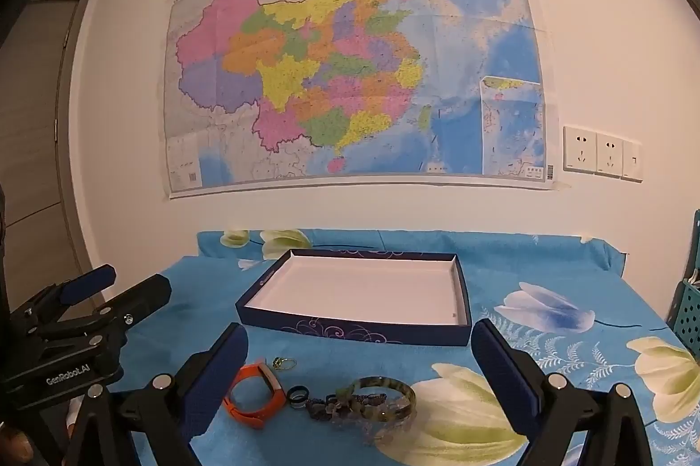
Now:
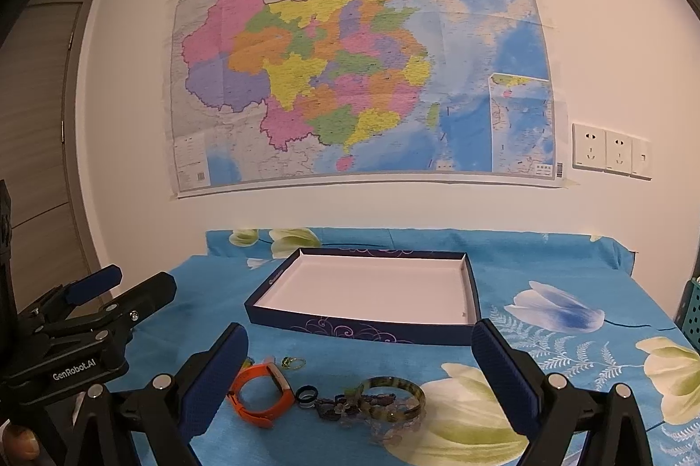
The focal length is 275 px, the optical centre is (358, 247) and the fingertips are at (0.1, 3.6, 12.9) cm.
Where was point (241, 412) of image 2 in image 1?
[233, 413]
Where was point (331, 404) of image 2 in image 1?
[322, 404]
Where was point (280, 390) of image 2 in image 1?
[271, 390]
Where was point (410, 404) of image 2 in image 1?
[401, 404]
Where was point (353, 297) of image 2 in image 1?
[344, 298]
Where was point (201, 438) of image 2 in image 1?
[199, 439]
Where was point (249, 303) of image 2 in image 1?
[240, 304]
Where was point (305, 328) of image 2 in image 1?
[296, 329]
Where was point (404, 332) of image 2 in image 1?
[394, 333]
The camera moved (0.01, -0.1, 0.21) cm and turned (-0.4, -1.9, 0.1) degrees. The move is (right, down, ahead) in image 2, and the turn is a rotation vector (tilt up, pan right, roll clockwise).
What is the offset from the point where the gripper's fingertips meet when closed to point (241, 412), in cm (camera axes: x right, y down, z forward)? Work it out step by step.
In image 1: (233, 413)
Lens distortion: too large to triangulate
Depth ~ 19.9 cm
Right of the camera ~ -10.5 cm
Down from the camera ~ 14.9 cm
Offset = (right, down, depth) - fingertips = (-10.5, 14.9, 19.9) - (0.1, 3.6, 12.9) = (-10.6, 11.3, 7.0) cm
Between the fingers? no
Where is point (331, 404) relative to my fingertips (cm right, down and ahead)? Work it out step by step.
In image 1: (322, 404)
Lens distortion: too large to triangulate
Depth ~ 22.2 cm
Right of the camera ~ -2.4 cm
Down from the camera ~ 14.3 cm
Offset = (right, down, depth) - fingertips = (-2.4, 14.3, 22.2) - (0.1, 3.6, 12.9) = (-2.5, 10.7, 9.3) cm
Between the fingers? no
